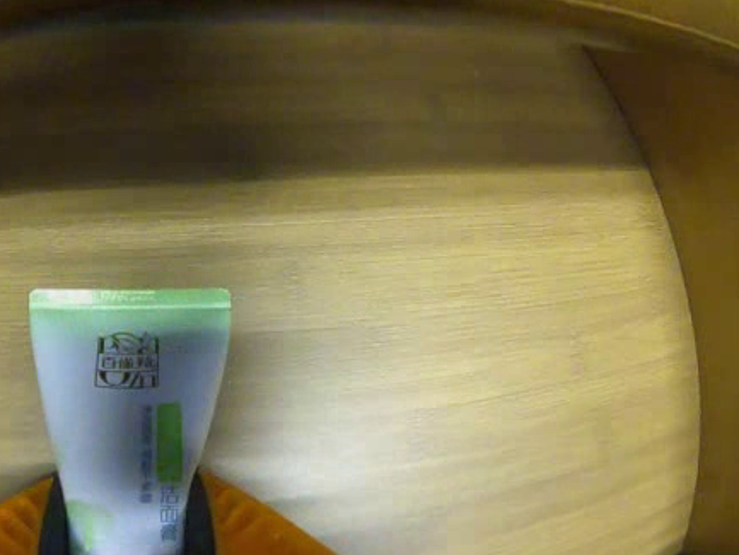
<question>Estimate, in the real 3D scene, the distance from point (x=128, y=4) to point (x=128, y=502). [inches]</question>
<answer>Close to 4.7 inches.</answer>
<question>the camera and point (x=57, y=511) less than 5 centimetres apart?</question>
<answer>no</answer>
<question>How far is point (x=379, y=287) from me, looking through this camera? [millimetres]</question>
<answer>Roughly 185 millimetres.</answer>
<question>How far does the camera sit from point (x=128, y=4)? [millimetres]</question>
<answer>68 millimetres or so.</answer>
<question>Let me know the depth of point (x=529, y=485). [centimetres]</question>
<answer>It's about 18.6 centimetres away.</answer>
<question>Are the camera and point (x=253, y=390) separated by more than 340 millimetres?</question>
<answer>no</answer>
